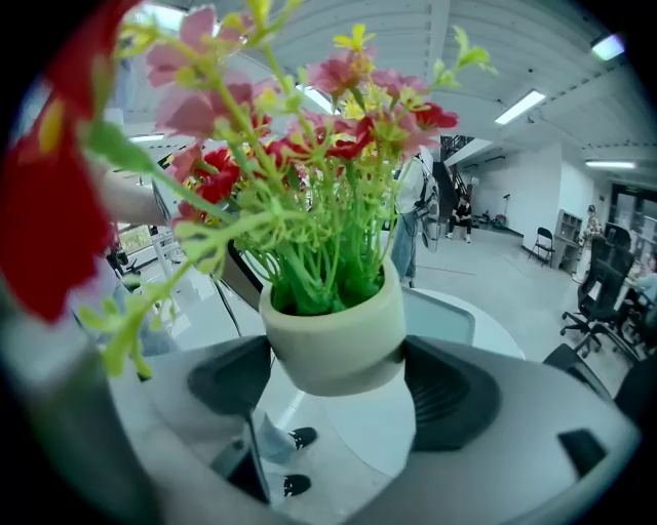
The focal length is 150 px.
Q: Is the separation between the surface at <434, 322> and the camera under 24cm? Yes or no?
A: no
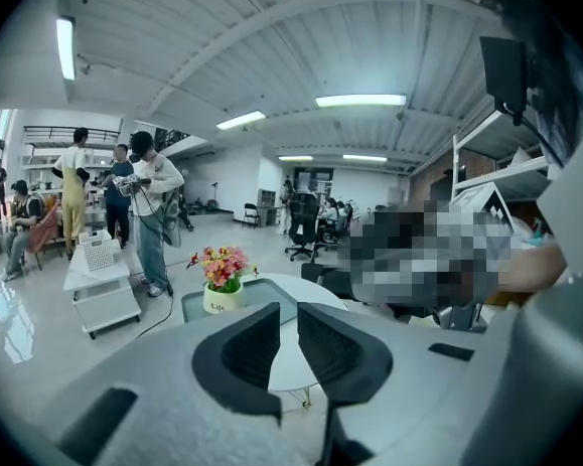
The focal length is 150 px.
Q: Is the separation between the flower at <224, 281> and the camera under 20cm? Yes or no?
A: no
